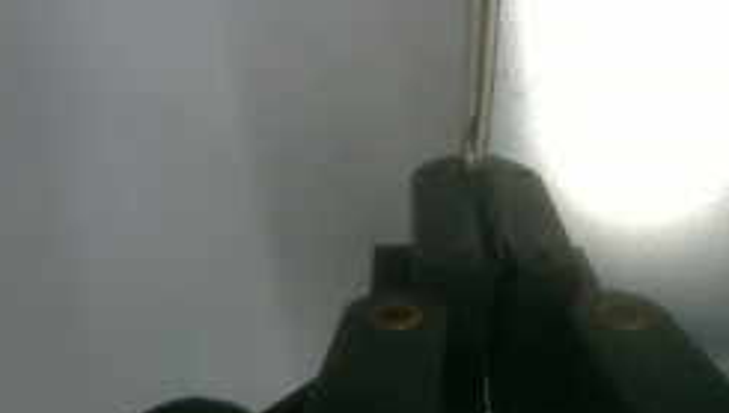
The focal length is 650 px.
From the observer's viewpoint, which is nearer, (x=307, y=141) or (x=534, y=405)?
(x=534, y=405)

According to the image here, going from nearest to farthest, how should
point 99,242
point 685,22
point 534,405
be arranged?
1. point 534,405
2. point 685,22
3. point 99,242

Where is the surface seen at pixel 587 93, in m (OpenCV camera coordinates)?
(0.047, -0.024, 0.131)

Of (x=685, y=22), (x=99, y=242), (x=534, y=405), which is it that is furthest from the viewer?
(x=99, y=242)

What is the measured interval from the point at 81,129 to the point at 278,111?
1.99 inches

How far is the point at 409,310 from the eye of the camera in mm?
74

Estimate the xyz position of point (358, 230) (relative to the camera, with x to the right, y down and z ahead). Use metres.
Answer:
(-0.001, 0.006, 0.178)

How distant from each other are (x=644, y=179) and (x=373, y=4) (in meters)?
0.10

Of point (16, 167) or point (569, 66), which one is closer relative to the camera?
point (569, 66)

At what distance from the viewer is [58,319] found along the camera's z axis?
0.534 ft

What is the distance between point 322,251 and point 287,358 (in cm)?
2.9

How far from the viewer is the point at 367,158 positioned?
0.598 ft

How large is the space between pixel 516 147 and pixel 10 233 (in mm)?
124

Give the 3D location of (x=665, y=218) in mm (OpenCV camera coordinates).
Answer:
(66, 3, 138)

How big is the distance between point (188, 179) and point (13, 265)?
1.79 inches

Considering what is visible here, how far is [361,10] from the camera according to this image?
0.19 meters

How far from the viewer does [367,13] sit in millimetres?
191

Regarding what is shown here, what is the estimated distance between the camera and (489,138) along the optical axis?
13.2 centimetres

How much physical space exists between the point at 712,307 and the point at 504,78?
0.07 m

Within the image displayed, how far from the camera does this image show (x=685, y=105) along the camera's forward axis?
0.13m

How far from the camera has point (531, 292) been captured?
0.08 metres

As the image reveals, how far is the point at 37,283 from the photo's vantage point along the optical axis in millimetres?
164
